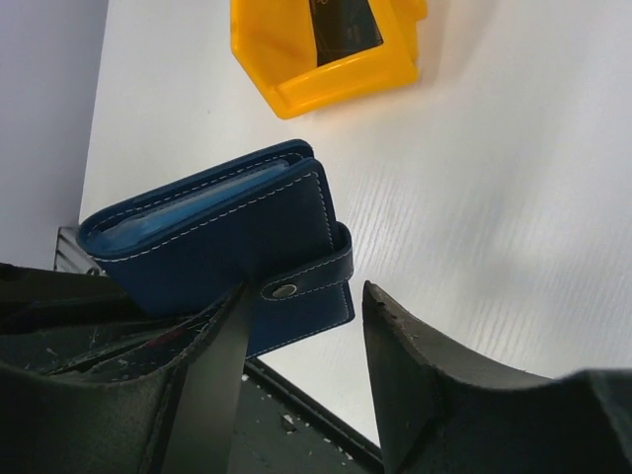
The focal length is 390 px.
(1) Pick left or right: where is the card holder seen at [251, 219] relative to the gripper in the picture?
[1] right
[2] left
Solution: 2
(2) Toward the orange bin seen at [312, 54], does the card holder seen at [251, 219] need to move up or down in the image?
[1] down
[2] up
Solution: 2
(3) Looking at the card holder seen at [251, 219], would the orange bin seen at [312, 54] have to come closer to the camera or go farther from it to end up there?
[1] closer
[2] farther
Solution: 1
